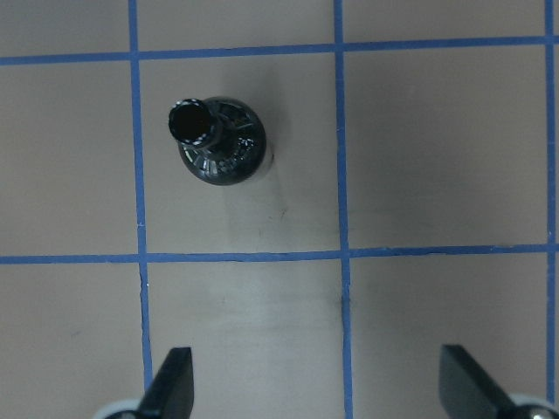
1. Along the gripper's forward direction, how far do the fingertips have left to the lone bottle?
9.0 centimetres
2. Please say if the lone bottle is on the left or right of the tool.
left
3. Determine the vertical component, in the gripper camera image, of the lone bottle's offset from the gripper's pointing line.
up: 8.9 centimetres
